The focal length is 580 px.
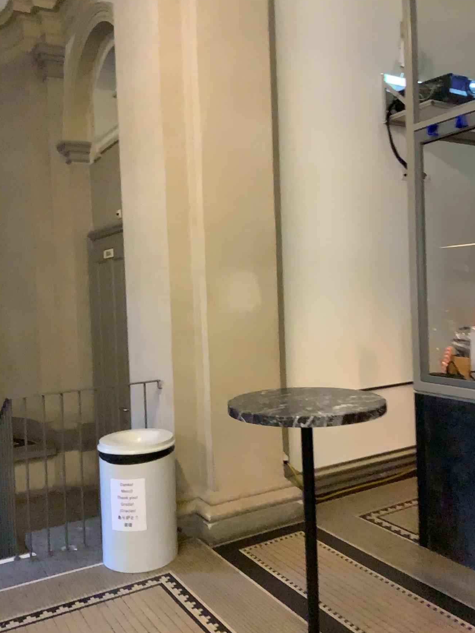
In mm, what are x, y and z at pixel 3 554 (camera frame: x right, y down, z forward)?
(-1485, 1507, 3701)

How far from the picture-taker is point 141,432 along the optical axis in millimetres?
3546

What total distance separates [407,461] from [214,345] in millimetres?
2111

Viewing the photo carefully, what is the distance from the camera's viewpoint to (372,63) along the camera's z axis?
4854 mm

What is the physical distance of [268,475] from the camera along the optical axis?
3.98 m

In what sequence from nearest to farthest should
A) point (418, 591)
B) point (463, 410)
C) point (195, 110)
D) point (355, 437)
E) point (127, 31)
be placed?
point (418, 591), point (463, 410), point (195, 110), point (127, 31), point (355, 437)

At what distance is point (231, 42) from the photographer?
3.75m

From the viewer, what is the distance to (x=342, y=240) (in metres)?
4.64

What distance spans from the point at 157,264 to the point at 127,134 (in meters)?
1.14

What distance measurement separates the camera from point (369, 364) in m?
4.79

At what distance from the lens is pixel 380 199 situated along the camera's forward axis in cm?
488

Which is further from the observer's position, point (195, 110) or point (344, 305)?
point (344, 305)

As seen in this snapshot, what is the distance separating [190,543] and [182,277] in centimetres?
166

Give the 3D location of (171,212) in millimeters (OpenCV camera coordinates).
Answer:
(-434, -681, 3787)

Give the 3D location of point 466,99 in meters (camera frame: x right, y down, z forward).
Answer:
(1.26, -1.20, 3.16)

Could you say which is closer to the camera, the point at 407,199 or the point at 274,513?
the point at 274,513

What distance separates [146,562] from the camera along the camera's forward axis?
3.33 metres

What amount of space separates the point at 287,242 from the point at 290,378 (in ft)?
3.36

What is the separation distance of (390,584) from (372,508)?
108 cm

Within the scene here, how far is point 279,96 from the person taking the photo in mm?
4285

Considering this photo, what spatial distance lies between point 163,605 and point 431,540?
63.3 inches

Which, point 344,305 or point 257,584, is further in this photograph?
point 344,305

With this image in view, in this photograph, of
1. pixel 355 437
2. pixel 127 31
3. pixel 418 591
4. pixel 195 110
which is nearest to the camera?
pixel 418 591
